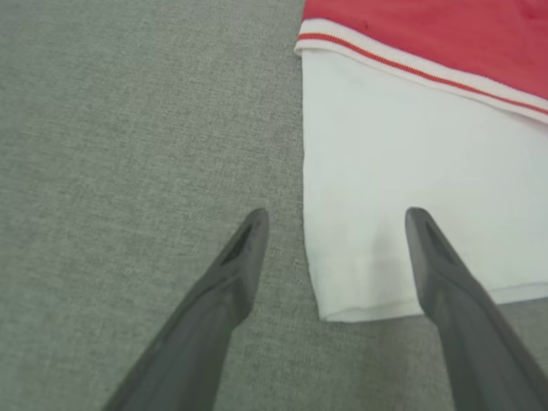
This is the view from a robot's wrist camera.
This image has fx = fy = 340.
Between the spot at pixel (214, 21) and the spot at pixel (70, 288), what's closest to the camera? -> the spot at pixel (70, 288)
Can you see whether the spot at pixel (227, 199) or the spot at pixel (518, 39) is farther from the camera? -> the spot at pixel (518, 39)
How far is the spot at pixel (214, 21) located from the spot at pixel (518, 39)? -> about 0.170 metres
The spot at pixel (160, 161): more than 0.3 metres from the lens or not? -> no
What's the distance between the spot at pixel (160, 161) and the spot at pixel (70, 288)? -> about 0.053 metres
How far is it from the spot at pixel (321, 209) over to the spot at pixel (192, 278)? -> about 0.051 metres
